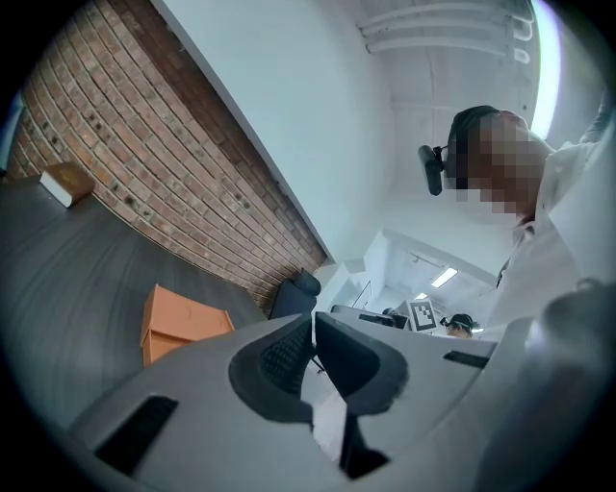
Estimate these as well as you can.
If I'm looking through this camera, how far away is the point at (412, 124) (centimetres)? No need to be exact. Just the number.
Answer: 113
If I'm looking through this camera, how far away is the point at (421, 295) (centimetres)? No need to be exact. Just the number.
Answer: 407
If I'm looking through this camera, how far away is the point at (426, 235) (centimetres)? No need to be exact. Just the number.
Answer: 132
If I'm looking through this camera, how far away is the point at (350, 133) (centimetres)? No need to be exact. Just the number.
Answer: 88
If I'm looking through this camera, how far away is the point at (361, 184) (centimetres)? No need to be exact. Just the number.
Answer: 126
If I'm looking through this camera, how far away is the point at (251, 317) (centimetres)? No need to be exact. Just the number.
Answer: 67
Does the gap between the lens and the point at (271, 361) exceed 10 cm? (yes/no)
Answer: No
